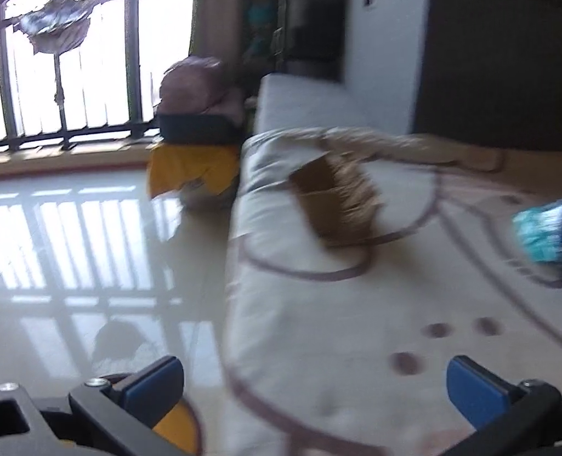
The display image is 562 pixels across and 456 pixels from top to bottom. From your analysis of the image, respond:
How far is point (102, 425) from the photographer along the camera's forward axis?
6.9 cm

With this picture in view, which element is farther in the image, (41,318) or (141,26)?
(141,26)

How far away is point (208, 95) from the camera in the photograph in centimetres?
140.7

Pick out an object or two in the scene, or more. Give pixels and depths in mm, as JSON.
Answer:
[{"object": "bench blanket", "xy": [338, 345], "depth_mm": 256}, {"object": "crumpled brown paper", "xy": [338, 202], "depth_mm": 364}]

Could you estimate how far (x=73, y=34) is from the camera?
46.92 inches

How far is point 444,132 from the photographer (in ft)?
1.909

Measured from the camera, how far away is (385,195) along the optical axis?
45.7cm

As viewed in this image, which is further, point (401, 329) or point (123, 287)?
point (123, 287)

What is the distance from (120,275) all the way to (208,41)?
108.1 cm

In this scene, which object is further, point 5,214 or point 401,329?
point 5,214

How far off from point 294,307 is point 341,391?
0.261ft

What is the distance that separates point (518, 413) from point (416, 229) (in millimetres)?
339

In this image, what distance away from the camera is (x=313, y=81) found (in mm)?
1157

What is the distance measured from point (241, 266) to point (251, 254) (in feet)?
0.051

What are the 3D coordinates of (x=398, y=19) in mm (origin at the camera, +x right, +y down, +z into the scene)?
(190, -359, 610)

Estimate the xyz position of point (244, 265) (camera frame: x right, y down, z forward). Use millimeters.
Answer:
(-30, 31, 339)

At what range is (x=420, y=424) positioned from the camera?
20.1cm

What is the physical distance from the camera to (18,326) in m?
0.993
